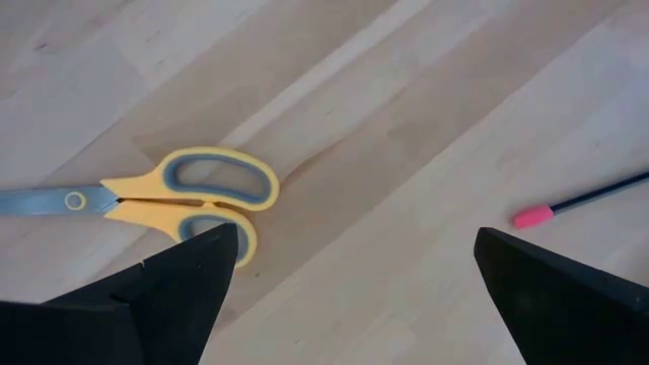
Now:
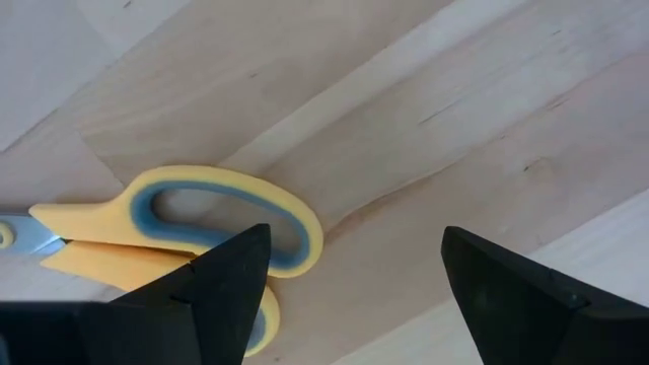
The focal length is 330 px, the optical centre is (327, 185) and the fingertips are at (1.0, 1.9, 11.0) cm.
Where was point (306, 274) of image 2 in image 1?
[271, 207]
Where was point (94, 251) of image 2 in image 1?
[140, 205]
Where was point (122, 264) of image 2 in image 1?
[158, 212]
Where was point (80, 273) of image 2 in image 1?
[131, 220]
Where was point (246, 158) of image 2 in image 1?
[233, 139]
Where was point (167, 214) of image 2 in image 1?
[187, 176]
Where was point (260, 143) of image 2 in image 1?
[240, 130]
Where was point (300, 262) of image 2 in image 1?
[266, 199]
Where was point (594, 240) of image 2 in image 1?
[436, 171]
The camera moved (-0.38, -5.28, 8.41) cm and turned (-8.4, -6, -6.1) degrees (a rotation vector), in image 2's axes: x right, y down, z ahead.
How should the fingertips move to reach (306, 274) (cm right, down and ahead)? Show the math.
Same point in image 1: (271, 207)
Lens distortion: small
Corrected for the turn = (271, 207) rotated by (8.4, 6, 6.1) degrees = (307, 154)
Parallax in y = 154 - 274 = -120 px
Pixels from centre = 154 - 185 = -31 px
Depth = (focal length * move down - pixels from centre * move ahead) / parallax = (330 * (-5.28) - (-31) * 8.41) / (-120) = (-1742.4 - (-260.71)) / (-120) = -1481.69 / (-120) = 12.3 cm
Right of the camera = (x - centre x) * depth / focal length = (306 - 327) * 12.3 / 330 = -0.8 cm
Down from the camera = (y - centre y) * depth / focal length = (274 - 185) * 12.3 / 330 = 3.3 cm
From the fingertips = (right, down, depth) - fingertips = (-0.8, 3.3, 12.3) - (1.0, 1.9, 11.0) = (-1.8, 1.4, 1.3) cm
Is that point where the fingertips would close? maybe
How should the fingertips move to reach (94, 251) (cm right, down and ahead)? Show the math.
Same point in image 1: (140, 205)
Lens distortion: small
Corrected for the turn = (140, 205) rotated by (8.4, 6, 6.1) degrees = (184, 139)
Parallax in y = 139 - 251 = -112 px
Pixels from centre = 139 - 185 = -46 px
Depth = (focal length * move down - pixels from centre * move ahead) / parallax = (330 * (-5.28) - (-46) * 8.41) / (-112) = (-1742.4 - (-386.86)) / (-112) = -1355.54 / (-112) = 12.1 cm
Right of the camera ~ -8.7 cm
Down from the camera ~ 2.5 cm
From the fingertips = (right, down, depth) - fingertips = (-8.7, 2.5, 12.1) - (1.0, 1.9, 11.0) = (-9.7, 0.6, 1.1) cm
Is that point where the fingertips would close? no
